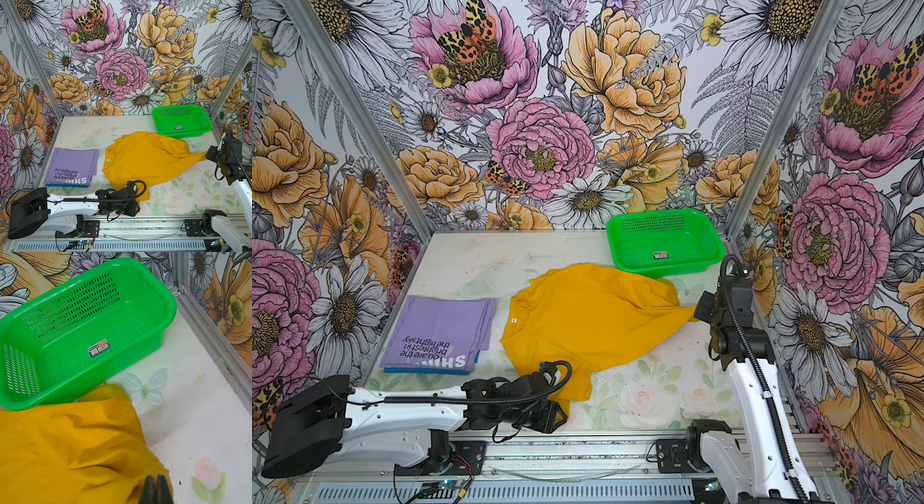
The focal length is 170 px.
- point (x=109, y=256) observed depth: 0.456 metres
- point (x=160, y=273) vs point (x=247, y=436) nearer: point (x=247, y=436)
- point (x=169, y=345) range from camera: 0.397 metres
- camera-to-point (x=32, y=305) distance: 0.453 metres
